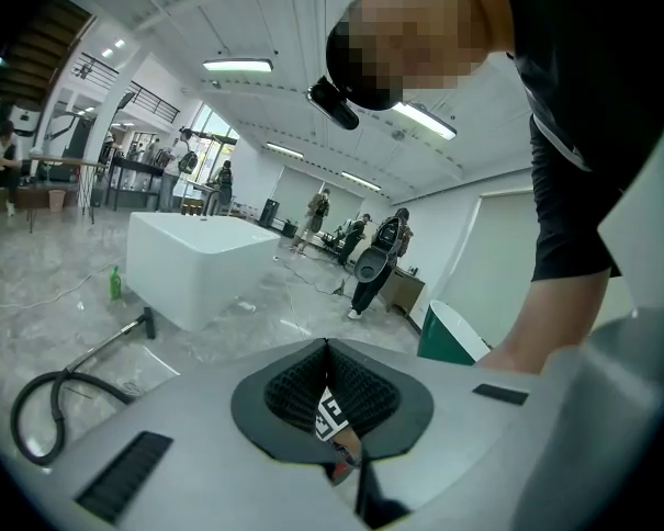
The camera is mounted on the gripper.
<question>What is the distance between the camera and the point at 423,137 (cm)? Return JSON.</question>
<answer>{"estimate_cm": 210.9}</answer>
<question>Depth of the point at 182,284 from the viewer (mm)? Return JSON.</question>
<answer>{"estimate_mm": 760}</answer>
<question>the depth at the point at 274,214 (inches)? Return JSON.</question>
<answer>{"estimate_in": 192.9}</answer>
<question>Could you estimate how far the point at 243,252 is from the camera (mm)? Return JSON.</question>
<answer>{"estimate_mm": 1179}</answer>
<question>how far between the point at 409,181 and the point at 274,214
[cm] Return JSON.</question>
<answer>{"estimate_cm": 404.0}</answer>
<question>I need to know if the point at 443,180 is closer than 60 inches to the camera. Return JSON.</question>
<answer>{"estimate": false}</answer>
